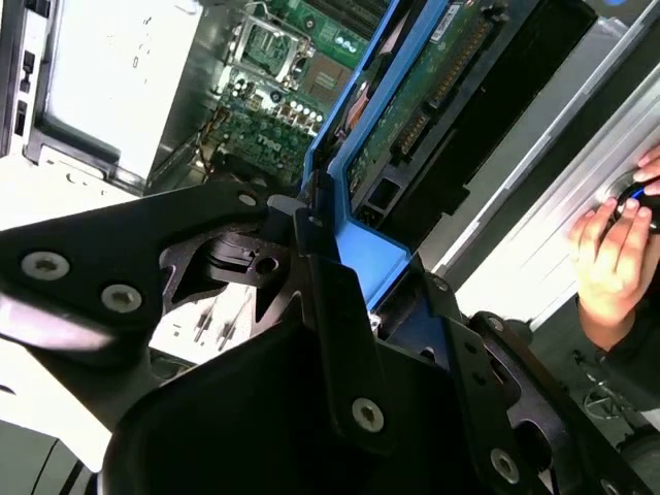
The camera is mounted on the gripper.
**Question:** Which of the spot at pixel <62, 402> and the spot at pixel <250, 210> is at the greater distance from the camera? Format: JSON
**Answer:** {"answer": "spot at pixel <250, 210>"}

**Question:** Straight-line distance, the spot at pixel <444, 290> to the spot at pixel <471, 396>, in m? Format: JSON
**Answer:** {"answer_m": 0.050}

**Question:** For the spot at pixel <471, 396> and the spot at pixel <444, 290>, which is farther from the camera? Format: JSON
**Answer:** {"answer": "spot at pixel <444, 290>"}

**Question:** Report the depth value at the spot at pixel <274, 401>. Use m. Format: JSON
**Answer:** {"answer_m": 0.069}

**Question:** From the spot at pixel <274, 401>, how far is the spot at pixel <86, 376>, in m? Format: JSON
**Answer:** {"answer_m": 0.031}

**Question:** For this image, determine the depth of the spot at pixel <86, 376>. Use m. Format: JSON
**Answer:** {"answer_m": 0.065}

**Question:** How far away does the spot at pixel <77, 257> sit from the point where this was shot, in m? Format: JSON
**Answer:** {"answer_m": 0.070}

